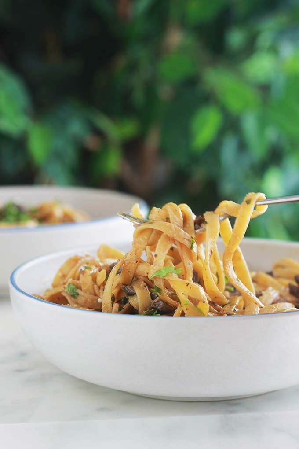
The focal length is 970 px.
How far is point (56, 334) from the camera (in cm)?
58.8
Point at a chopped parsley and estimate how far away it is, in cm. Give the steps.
Position in the image: (166, 271)
Endpoints: (149, 277), (181, 268)
Apparent size = sqrt((181 - 149)^2 + (277 - 268)^2) = 33 px
Real size: about 2.1 cm
Distance = focal length * real size / apparent size = 970 * 2.1 / 33 = 61.7 cm
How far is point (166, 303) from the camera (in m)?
0.617
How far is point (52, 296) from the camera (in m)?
0.655
